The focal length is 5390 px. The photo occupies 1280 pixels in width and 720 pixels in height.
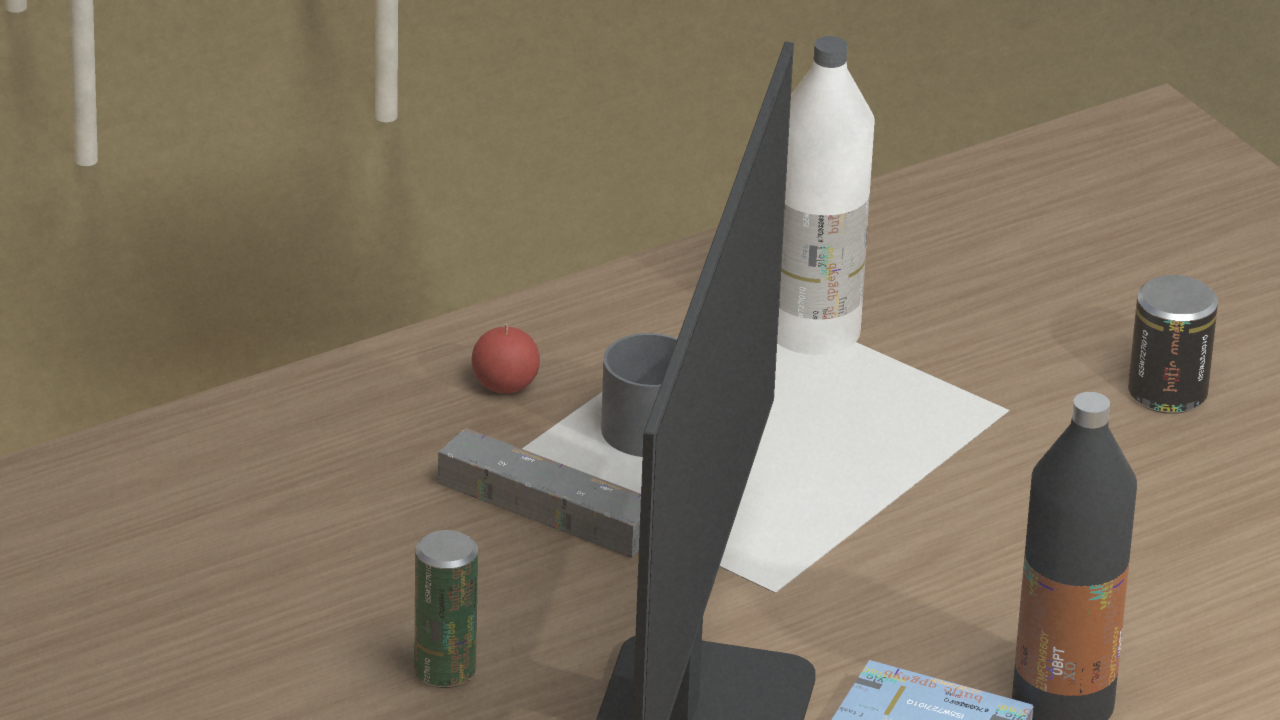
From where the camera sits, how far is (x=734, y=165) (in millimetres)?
6605

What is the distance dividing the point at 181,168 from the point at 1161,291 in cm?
192.8

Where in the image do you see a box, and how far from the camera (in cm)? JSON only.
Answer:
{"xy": [542, 490], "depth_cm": 477.8}

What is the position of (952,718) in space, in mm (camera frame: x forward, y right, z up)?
(4549, 264, -303)

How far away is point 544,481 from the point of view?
478.9cm

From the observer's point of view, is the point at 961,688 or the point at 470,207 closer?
the point at 961,688

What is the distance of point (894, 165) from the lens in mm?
6617

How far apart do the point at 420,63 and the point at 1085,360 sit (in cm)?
190.9

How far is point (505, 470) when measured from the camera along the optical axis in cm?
480.1

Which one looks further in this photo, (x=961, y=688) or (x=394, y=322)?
(x=394, y=322)

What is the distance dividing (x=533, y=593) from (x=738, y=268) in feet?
1.554

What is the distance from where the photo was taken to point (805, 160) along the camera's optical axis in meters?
4.918

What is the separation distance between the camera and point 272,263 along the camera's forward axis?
6.392 m

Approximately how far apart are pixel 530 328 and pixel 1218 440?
2.138 feet

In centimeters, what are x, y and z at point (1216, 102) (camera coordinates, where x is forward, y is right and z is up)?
(676.4, 72.3, 32.3)

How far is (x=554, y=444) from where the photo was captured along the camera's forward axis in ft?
16.074

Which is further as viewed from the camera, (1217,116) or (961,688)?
(1217,116)

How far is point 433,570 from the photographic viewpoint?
14.847 ft
